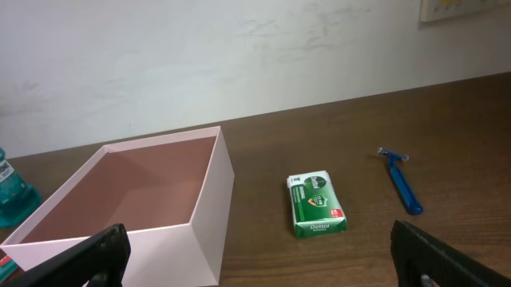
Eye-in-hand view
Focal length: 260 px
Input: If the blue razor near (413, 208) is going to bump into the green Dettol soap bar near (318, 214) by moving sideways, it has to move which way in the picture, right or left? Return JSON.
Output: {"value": "left"}
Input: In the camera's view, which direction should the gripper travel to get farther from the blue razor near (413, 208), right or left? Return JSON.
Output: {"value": "left"}
